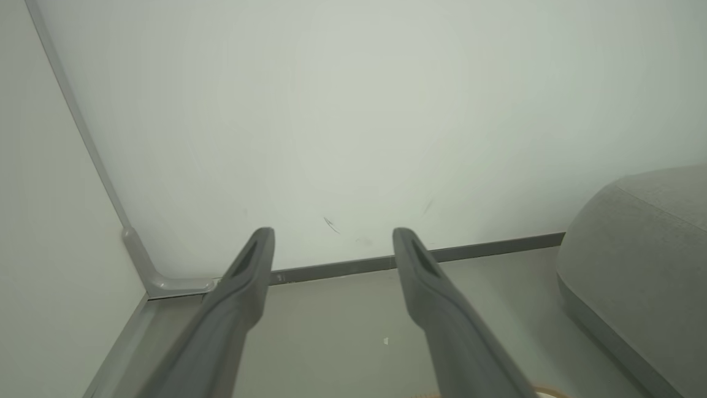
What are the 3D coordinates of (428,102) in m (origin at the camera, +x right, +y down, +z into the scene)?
(0.162, -0.210, 0.653)

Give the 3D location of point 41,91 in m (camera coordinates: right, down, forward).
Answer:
(-0.541, -0.186, 0.460)

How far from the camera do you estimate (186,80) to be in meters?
0.559

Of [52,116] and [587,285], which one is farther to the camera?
[587,285]

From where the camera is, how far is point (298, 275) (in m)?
0.818

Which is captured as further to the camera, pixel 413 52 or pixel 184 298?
pixel 184 298

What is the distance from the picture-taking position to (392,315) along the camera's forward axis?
71.1 cm

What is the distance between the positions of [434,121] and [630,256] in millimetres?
423

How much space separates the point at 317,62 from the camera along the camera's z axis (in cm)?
58.3

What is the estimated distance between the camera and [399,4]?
0.554m

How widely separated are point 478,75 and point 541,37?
0.144m

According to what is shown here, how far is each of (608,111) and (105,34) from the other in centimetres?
110.0

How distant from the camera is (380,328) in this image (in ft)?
2.236

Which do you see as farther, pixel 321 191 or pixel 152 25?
pixel 321 191

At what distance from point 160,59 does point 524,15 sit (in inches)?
28.32

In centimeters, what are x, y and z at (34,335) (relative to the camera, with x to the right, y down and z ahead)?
(-48.7, 20.9, 40.5)

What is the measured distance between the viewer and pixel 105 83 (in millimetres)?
535

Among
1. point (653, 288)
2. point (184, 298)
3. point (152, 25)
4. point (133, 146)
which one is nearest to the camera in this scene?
point (653, 288)

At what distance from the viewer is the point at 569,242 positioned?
61.1 cm

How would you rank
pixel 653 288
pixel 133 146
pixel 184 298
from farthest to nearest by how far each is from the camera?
1. pixel 184 298
2. pixel 133 146
3. pixel 653 288

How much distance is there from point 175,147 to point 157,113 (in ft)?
0.249

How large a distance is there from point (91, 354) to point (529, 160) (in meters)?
1.033

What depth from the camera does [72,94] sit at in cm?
52.6
